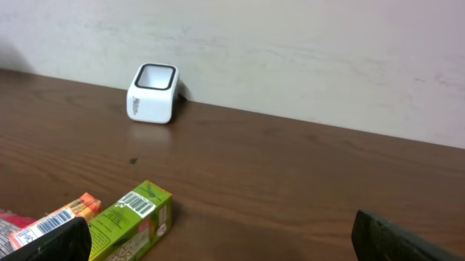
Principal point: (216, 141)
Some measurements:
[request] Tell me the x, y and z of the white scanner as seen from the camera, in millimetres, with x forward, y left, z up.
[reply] 486, 118, 101
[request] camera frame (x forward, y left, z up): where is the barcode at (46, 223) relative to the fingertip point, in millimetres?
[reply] 125, 145, -35
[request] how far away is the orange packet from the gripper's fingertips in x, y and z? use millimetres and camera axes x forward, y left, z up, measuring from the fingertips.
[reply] 146, 123, -26
